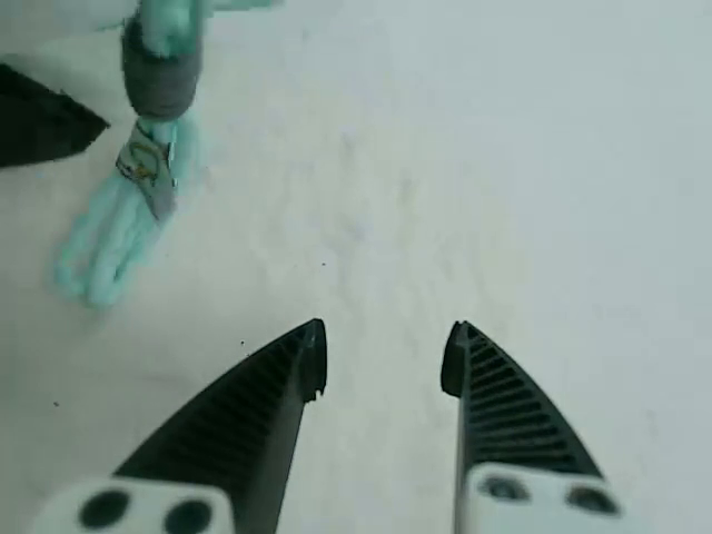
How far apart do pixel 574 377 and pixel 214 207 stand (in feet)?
0.62

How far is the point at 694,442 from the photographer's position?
0.25 metres

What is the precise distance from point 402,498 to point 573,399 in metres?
0.10

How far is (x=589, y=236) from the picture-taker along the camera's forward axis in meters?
0.28

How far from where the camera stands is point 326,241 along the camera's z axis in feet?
0.76

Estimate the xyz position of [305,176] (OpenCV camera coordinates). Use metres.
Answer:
(-0.029, -0.044, 0.240)

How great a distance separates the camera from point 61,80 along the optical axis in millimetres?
230

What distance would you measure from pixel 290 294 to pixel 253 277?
0.71 inches

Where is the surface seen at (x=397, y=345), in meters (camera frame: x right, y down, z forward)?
(0.014, 0.035, 0.224)

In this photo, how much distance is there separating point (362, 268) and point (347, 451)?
0.260 feet

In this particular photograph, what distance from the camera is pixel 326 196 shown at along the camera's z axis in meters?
0.24

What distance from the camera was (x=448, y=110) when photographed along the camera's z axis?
0.906 ft

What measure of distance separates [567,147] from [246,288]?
199 millimetres

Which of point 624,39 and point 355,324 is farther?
point 624,39

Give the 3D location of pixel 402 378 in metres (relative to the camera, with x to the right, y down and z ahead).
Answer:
(0.016, 0.049, 0.219)

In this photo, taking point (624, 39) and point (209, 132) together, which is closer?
point (209, 132)

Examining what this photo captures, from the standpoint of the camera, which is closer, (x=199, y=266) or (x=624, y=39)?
(x=199, y=266)

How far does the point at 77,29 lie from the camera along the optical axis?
0.797ft

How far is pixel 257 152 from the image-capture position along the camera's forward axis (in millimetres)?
240

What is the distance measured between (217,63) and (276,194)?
0.08 metres

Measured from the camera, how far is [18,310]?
0.643 feet
